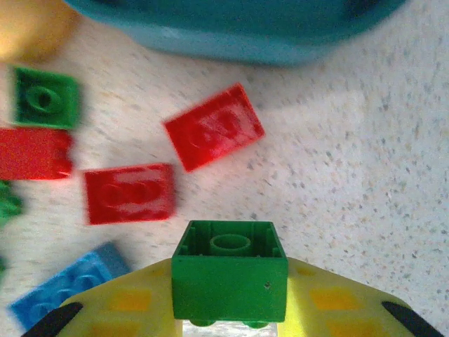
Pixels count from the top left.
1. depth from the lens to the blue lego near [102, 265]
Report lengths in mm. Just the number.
154
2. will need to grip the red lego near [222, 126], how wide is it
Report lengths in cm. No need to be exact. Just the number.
3
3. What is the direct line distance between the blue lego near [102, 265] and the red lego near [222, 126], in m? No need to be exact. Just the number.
0.10
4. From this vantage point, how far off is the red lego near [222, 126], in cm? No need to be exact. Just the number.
15
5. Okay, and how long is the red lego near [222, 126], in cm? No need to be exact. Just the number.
5
